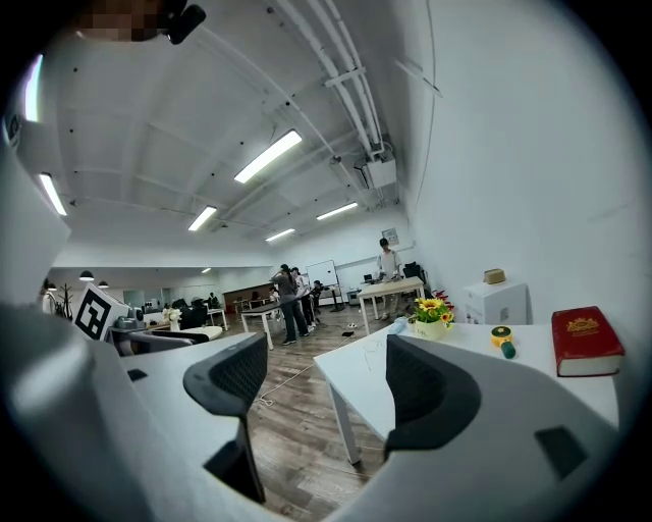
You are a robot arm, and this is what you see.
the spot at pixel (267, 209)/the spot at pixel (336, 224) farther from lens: The spot at pixel (336, 224)
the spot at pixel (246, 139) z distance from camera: 227 centimeters
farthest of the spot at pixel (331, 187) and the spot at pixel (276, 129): The spot at pixel (331, 187)
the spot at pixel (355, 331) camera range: 284 centimeters
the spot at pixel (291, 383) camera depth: 155 centimeters
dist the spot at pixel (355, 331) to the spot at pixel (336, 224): 424 centimeters
